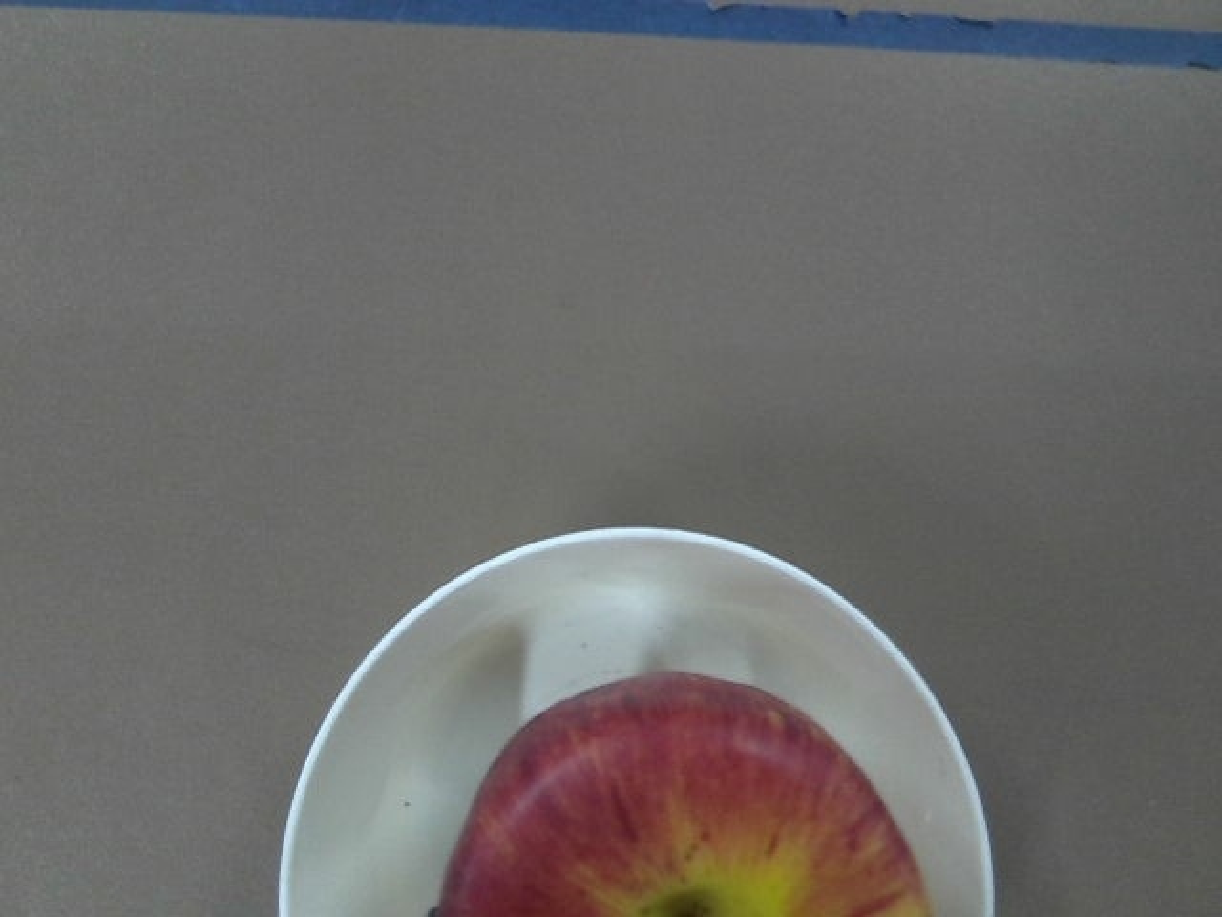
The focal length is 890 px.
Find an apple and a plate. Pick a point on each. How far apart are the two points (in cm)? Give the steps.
Apple: at (663, 793), depth: about 14.8 cm
Plate: at (562, 616), depth: about 18.6 cm
Offset in the image plane: about 3.0 cm
Depth offset = 18.6 - 14.8 = 3.8 cm
Total distance = sqrt(offset in the image plane^2 + depth offset^2) = sqrt(3.0^2 + 3.8^2) = 4.8 cm
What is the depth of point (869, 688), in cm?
17.8
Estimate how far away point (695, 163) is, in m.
0.209
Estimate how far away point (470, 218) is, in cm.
20.7
